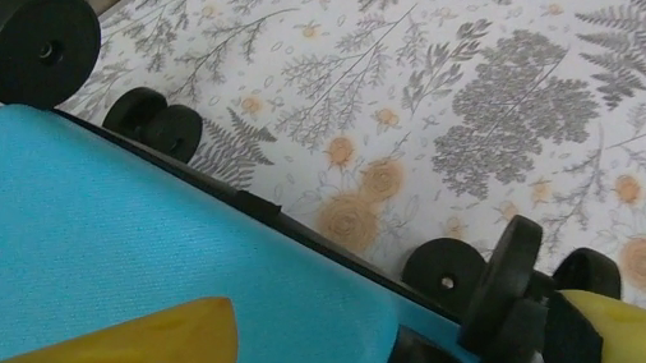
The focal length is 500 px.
left or right of the gripper, the black wheel near x=506, y=276? right
In the direction the gripper is pointing, how far off is the black wheel near x=506, y=276 (centimetres)? around 6.7 cm
